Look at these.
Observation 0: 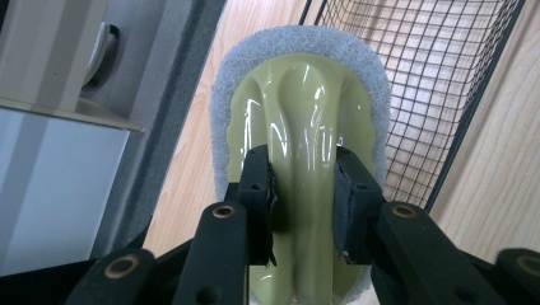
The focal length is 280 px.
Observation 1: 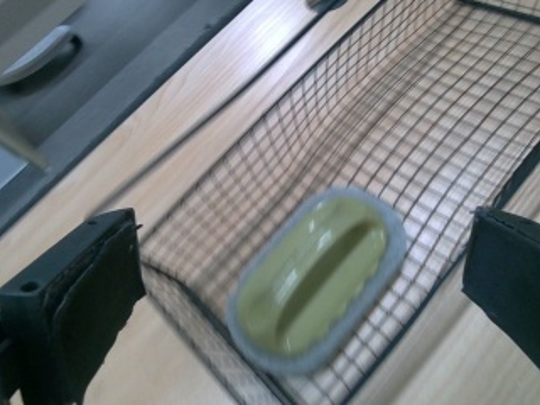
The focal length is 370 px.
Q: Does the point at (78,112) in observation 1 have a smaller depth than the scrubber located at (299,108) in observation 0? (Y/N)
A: N
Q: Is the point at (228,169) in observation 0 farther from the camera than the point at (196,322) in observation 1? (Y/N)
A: N
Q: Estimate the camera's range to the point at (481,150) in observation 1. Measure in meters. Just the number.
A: 0.273
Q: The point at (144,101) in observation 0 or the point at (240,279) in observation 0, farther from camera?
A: point at (144,101) in observation 0
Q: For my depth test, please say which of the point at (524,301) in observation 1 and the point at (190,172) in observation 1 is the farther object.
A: point at (190,172) in observation 1
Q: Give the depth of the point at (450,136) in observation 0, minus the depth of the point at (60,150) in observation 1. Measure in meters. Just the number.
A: -1.062
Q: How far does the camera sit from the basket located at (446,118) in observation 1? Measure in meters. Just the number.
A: 0.293
